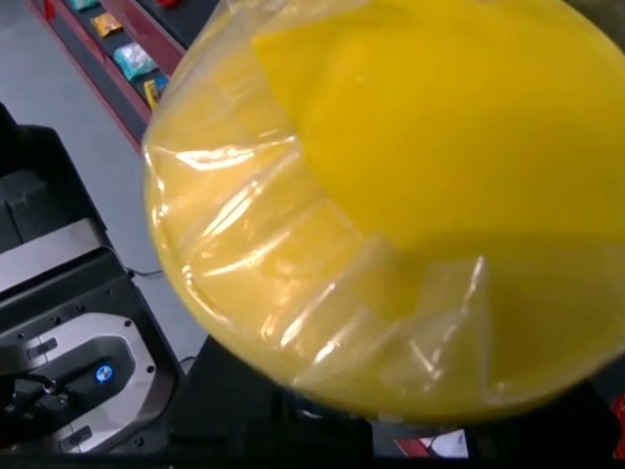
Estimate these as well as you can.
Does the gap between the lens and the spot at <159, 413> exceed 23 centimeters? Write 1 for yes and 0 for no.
1
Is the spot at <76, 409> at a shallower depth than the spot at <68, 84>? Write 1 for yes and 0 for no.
1
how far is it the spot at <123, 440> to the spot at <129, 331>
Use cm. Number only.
10.8
